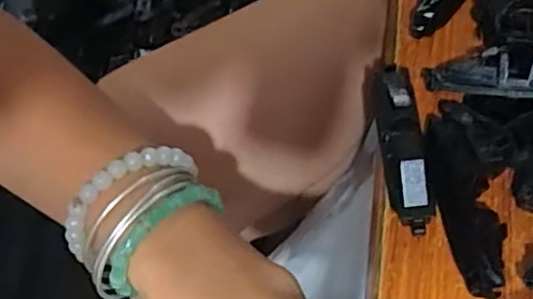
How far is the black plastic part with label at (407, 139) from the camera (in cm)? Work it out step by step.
Endpoints: (386, 65), (420, 233)
Real size ≈ 7.6 cm
Size in pixels = √((420 - 386)² + (233 - 65)²) = 171 px
Focal length ≈ 640 px
Distance = focal length · real size / size in pixels = 640 · 7.6 / 171 = 28.4 cm
